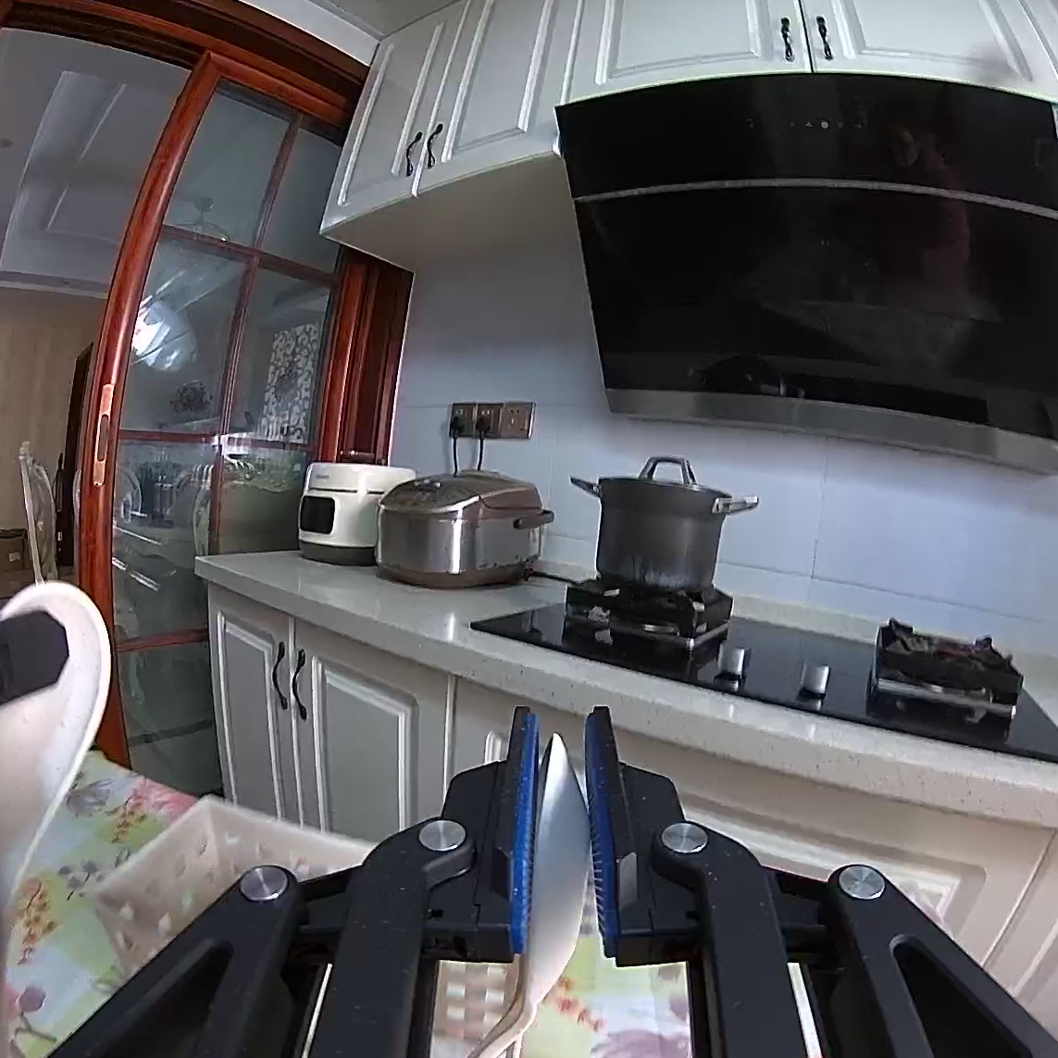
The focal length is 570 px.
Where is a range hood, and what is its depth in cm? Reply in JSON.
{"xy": [831, 254], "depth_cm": 72.3}
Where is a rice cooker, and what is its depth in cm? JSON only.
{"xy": [461, 530], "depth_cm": 102.0}
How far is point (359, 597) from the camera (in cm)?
90.6
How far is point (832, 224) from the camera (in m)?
0.691
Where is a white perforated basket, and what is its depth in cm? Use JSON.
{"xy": [204, 863], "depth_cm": 17.8}
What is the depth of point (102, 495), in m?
0.945
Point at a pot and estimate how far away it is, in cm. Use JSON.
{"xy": [661, 520], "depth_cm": 79.9}
